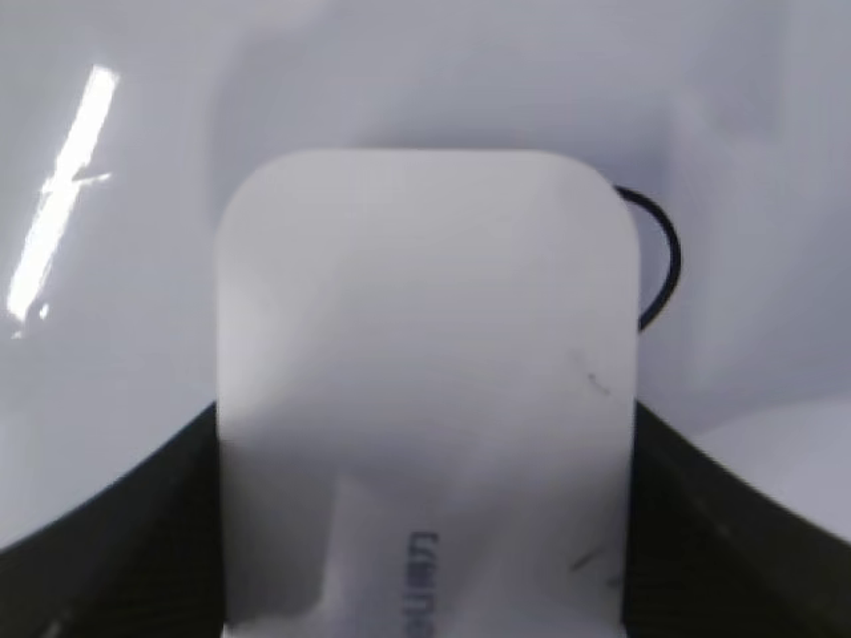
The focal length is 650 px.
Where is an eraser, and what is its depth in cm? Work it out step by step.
Pixel: (426, 346)
Endpoints: (218, 393), (634, 393)
Size in pixels = 634 − 218 = 416 px
Physical size ≈ 6.2 cm
Distance = focal length × physical size / size in pixels = 650 × 6.2 / 416 = 9.7 cm
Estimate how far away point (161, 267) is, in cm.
13.3
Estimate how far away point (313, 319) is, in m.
0.10
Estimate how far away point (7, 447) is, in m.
0.14
